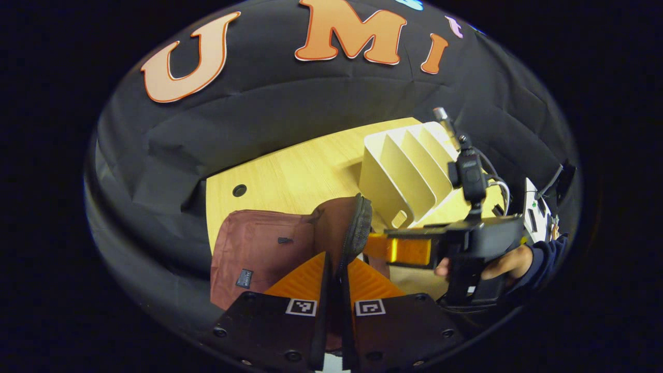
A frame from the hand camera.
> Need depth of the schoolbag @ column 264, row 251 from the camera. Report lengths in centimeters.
Depth: 31 cm.
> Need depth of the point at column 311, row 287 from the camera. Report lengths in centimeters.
Depth: 9 cm.
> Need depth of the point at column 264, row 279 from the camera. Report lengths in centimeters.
Depth: 27 cm.
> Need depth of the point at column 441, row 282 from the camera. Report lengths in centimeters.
Depth: 31 cm.
